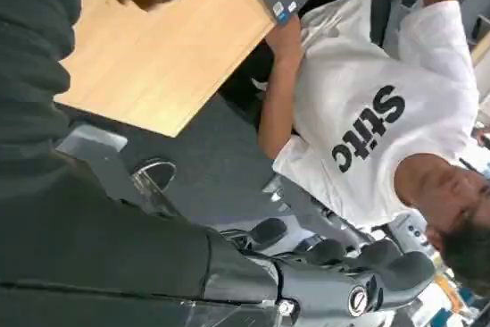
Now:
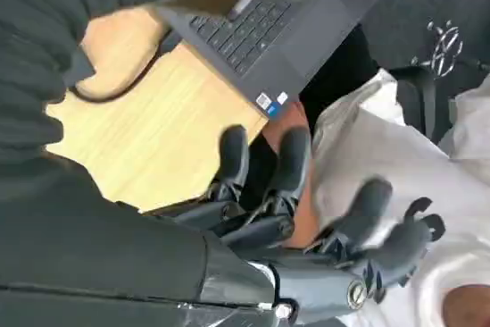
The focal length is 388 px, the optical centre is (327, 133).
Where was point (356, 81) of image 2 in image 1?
out of view
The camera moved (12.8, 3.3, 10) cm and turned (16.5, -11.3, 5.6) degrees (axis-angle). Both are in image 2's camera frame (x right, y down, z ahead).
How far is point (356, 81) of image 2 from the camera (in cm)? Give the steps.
Match in image 1: out of view, so can't triangulate
Depth by eye: about 84.2 cm
